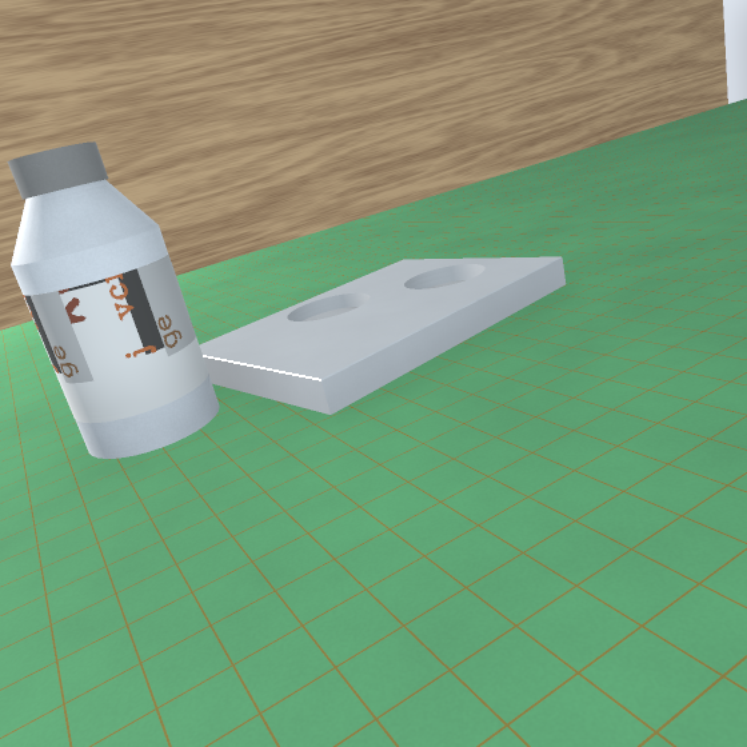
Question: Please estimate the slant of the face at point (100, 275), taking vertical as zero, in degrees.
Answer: 1

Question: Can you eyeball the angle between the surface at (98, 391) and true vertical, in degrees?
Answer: 0

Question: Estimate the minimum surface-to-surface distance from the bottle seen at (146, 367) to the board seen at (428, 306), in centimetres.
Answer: 1.0

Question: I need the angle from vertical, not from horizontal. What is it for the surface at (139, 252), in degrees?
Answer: 0

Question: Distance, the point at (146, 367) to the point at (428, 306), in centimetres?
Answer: 12.1

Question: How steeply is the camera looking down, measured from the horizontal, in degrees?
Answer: 20

